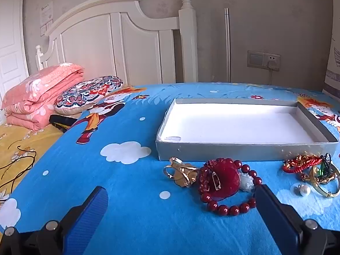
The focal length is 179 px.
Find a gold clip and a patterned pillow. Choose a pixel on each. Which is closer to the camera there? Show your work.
Gold clip: at (181, 175), depth ≈ 20.8 cm
Patterned pillow: at (87, 91), depth ≈ 68.2 cm
Comparison: 20.8 < 68.2
Closer: gold clip
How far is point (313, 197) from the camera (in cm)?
16.8
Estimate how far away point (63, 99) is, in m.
0.66
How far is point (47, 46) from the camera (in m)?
1.13
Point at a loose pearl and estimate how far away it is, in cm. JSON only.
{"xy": [304, 191], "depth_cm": 16.9}
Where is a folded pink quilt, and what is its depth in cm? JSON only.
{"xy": [41, 98], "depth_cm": 76.3}
